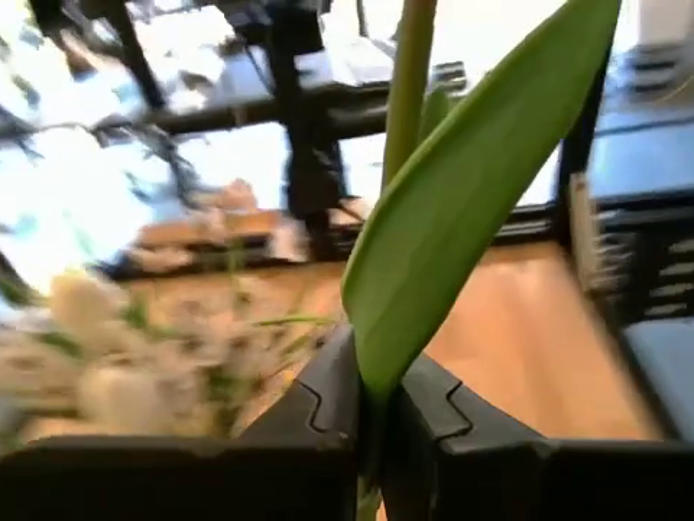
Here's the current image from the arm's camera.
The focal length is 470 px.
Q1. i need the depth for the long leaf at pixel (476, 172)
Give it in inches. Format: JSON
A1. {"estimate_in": 2.9}

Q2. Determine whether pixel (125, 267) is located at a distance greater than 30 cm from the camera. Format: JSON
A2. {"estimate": true}

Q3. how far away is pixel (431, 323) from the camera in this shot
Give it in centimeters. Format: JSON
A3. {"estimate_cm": 8.1}

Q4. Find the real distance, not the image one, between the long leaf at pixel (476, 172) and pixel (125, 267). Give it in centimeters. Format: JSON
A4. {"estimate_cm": 84.1}

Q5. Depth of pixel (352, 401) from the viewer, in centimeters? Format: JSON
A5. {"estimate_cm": 7.0}

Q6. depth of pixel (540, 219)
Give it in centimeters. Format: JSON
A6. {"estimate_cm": 71.5}

